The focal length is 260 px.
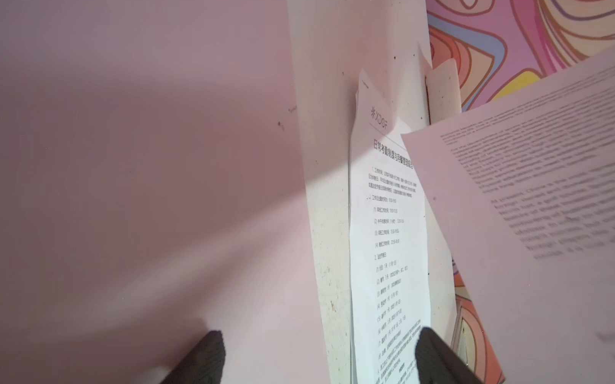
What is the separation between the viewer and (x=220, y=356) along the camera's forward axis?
0.300ft

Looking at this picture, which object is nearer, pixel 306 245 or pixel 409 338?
pixel 306 245

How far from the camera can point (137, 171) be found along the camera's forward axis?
8.2 centimetres

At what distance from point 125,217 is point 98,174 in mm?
13

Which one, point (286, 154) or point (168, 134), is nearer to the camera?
point (168, 134)

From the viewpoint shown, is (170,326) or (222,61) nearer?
(170,326)

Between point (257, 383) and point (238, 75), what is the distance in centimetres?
12.8

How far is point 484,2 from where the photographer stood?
1.486 feet

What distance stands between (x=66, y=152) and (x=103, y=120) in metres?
0.012

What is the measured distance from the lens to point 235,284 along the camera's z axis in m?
0.108

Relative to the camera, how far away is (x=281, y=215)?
131mm

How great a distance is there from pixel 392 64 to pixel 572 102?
167 millimetres

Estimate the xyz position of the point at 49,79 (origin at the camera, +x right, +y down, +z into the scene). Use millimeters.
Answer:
(-65, -26, 68)

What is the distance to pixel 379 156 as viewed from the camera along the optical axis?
23.8cm

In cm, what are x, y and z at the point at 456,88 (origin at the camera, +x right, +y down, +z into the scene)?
(21.3, -13.7, 36.1)

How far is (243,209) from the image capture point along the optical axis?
4.45 inches

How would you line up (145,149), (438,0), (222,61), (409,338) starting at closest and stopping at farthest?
(145,149)
(222,61)
(409,338)
(438,0)

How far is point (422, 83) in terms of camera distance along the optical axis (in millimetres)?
399

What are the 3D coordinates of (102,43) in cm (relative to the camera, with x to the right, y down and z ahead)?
(-5.9, -4.0, 7.7)

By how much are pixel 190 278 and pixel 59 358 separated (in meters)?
0.036

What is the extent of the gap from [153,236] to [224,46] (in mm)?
76

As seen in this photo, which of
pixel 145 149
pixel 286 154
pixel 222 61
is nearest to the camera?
pixel 145 149

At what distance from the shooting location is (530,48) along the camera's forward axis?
428 millimetres
